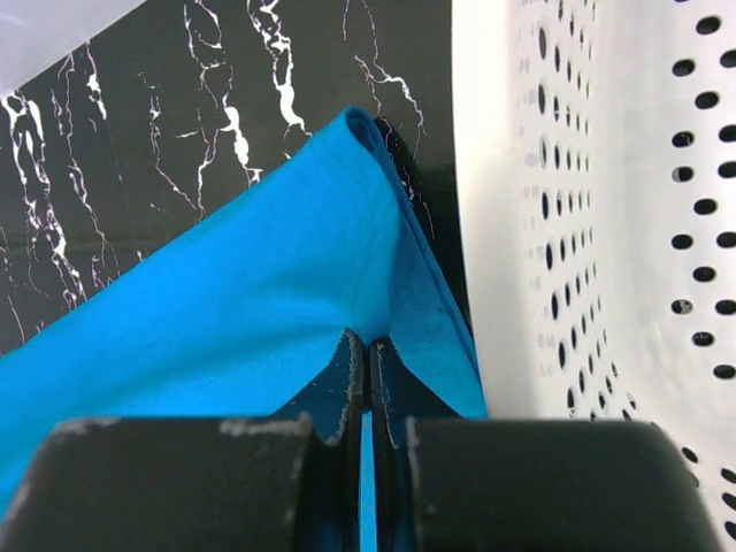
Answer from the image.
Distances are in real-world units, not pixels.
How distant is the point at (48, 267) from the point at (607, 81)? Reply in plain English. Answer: Just about 34.8 cm.
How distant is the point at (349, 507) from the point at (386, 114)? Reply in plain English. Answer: Just about 16.0 cm.
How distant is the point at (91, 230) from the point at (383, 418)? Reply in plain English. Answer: Just about 27.8 cm.
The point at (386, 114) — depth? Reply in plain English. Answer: Its depth is about 18.5 cm.
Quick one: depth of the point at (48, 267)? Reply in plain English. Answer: Maybe 31.0 cm.
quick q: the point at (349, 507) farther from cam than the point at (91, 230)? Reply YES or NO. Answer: NO
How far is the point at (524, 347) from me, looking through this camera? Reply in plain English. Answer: Roughly 9.2 cm from the viewpoint.
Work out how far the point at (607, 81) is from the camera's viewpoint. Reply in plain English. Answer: The depth is 13.8 cm.
